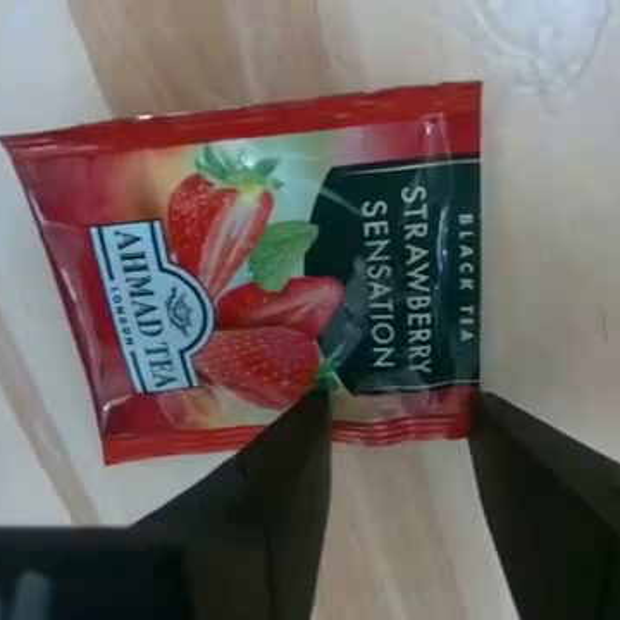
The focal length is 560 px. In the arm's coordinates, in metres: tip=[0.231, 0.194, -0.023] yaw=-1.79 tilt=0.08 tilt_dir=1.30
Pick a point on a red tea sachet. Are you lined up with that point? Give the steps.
Red tea sachet: at (260, 283)
Spot straight below the gripper: (402, 409)
Error right in the picture ≈ -0.021 m
Error up in the picture ≈ 0.032 m
Picture right, in the arm's axes = (cos(yaw), sin(yaw)) = (cos(-1.79), sin(-1.79)) = (-0.217, -0.976)
Picture up, in the arm's axes = (-sin(yaw), cos(yaw)) = (0.976, -0.217)
Move = error right · picture right + error up · picture up = -0.021 · (-0.217, -0.976) + 0.032 · (0.976, -0.217) = (0.036, 0.014) m
Target = tip + move = (0.231, 0.194) + (0.036, 0.014) = (0.267, 0.208) m
Length of the move = √(0.036² + 0.014²) = 0.039 m
Lined up (within 0.02 m)? 0.039 ≥ 0.02, so no
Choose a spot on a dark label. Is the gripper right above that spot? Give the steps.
Dark label: at (390, 302)
Spot straight below the gripper: (402, 409)
Error right in the picture ≈ -0.003 m
Error up in the picture ≈ 0.029 m
Picture right, in the arm's axes = (cos(yaw), sin(yaw)) = (cos(-1.79), sin(-1.79)) = (-0.217, -0.976)
Picture up, in the arm's axes = (-sin(yaw), cos(yaw)) = (0.976, -0.217)
Move = error right · picture right + error up · picture up = -0.003 · (-0.217, -0.976) + 0.029 · (0.976, -0.217) = (0.029, -0.003) m
Target = tip + move = (0.231, 0.194) + (0.029, -0.003) = (0.260, 0.191) m
Length of the move = √(0.029² + (-0.003)²) = 0.029 m
Lined up (within 0.02 m)? 0.029 ≥ 0.02, so no
